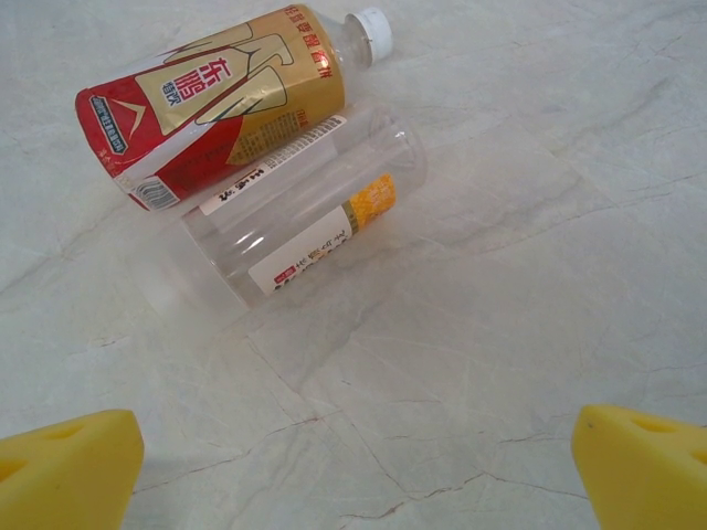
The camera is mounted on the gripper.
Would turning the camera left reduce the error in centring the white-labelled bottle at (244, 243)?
yes
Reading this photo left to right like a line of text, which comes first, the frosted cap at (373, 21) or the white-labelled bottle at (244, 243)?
the white-labelled bottle
